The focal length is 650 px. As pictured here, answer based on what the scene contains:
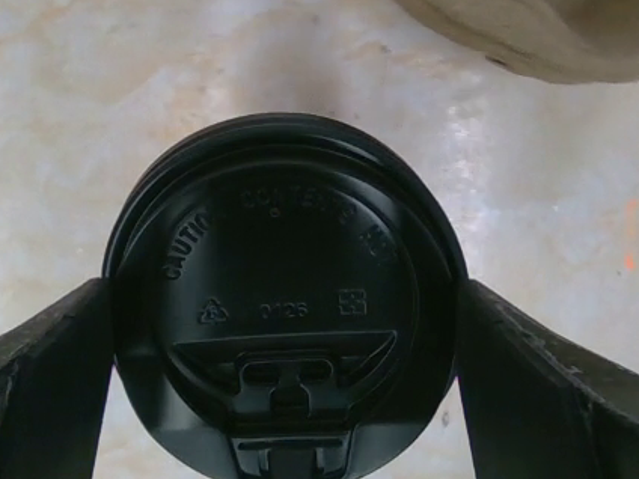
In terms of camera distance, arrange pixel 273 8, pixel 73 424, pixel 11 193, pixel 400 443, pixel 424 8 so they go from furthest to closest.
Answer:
pixel 11 193 → pixel 273 8 → pixel 424 8 → pixel 400 443 → pixel 73 424

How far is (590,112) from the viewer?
26.2cm

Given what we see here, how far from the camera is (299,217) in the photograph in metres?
0.138

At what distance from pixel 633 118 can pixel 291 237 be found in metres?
0.188

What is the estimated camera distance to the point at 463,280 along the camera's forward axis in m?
0.146

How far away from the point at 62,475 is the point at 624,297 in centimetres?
24.7

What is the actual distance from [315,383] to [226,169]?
52 mm

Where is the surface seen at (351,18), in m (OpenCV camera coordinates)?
(0.013, -0.087, 0.253)

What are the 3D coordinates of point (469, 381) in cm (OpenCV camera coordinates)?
(3.0, 2.8, 13.3)

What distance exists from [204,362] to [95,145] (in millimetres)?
152

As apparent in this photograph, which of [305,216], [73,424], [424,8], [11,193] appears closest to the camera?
[73,424]

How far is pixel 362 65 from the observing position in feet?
0.845

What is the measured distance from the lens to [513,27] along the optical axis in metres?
0.174

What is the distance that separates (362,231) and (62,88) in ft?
0.581

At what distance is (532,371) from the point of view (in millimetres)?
99

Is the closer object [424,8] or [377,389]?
[377,389]

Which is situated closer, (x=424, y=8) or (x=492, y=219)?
(x=424, y=8)

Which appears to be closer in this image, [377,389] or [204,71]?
[377,389]

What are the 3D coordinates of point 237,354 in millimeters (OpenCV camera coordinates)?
(-18, 25, 146)

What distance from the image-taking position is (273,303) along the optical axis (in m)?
0.143

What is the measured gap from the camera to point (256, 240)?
14.0 cm

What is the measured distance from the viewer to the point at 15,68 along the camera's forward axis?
0.258 metres

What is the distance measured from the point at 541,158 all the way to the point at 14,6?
222mm
